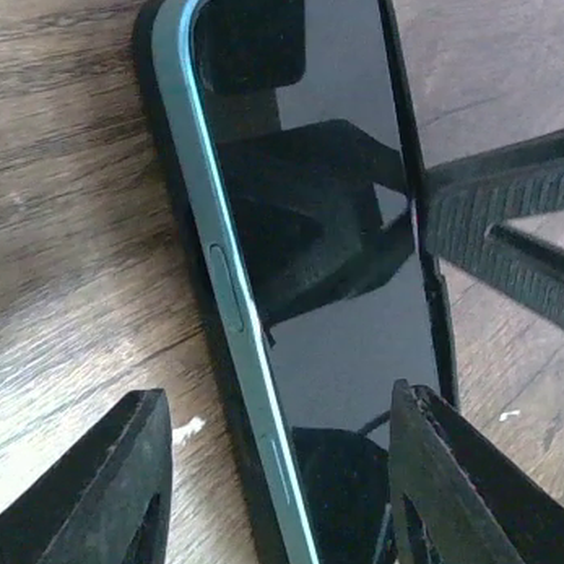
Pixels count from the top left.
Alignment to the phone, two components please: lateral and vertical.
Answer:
0.001m left, then 0.039m up
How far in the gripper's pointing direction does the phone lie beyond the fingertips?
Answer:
0.057m
